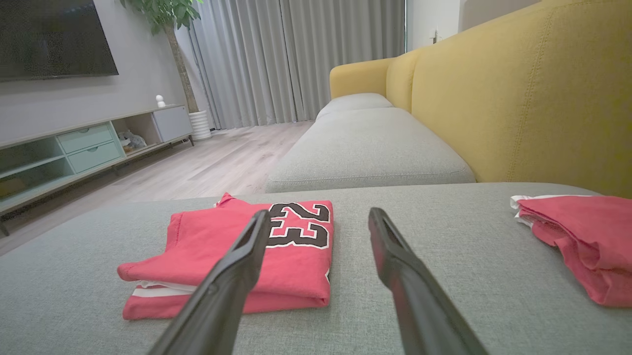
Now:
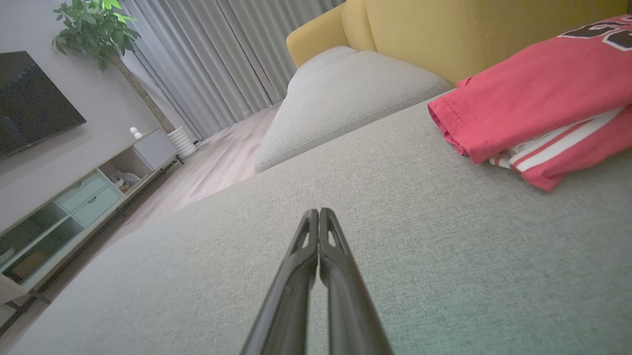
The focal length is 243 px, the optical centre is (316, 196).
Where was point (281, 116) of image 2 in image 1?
[306, 141]
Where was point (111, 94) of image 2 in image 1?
[151, 59]
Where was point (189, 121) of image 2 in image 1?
[214, 108]
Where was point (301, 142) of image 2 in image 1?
[319, 176]
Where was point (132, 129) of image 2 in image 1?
[158, 97]
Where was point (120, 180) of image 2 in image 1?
[127, 140]
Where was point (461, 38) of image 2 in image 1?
[497, 138]
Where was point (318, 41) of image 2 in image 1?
[359, 82]
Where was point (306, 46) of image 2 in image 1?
[347, 83]
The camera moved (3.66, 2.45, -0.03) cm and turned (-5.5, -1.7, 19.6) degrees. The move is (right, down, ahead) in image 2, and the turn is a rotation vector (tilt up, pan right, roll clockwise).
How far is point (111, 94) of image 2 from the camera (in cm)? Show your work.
Match in image 1: (151, 59)
Lens distortion: too large to triangulate
Depth ≈ 266.0 cm
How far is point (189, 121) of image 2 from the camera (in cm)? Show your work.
Match in image 1: (214, 108)
Lens distortion: small
Corrected for the turn = (214, 108) rotated by (5.5, 1.7, -19.6) degrees = (191, 122)
Parallax in x = 191 - 189 = 2 px, too small to triangulate
Depth ≈ 372.3 cm
